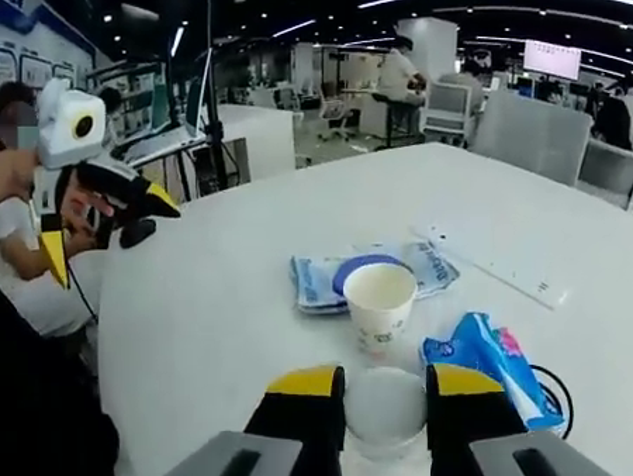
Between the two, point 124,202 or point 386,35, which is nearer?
point 124,202

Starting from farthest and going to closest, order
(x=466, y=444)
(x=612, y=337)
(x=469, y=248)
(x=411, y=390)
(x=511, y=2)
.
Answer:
(x=511, y=2) → (x=469, y=248) → (x=612, y=337) → (x=411, y=390) → (x=466, y=444)

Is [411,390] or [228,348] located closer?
[411,390]

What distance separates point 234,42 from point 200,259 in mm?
6142

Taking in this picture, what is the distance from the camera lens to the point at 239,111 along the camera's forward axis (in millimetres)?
2651

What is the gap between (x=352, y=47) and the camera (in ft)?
17.613

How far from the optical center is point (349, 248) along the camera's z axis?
50.1cm

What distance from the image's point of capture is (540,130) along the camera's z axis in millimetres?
847

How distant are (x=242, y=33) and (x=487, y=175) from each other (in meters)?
6.141

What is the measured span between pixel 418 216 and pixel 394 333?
0.355 meters

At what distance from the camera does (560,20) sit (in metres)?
2.769

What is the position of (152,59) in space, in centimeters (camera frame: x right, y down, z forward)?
(-107.9, -105.2, 137.7)

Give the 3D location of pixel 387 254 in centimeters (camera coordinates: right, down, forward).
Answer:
(11.3, 2.6, 46.2)

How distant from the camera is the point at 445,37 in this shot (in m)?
4.387

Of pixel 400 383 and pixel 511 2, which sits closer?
pixel 400 383

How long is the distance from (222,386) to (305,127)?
4816 millimetres

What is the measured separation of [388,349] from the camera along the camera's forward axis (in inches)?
12.40

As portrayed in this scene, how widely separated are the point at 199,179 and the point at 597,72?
645.5 cm

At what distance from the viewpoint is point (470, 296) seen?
1.223 ft

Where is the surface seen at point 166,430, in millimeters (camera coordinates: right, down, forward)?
(-176, 203, 242)

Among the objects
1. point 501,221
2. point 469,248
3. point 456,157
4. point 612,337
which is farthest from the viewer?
point 456,157

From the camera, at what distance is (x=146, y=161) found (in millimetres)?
700

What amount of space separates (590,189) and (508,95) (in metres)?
0.704
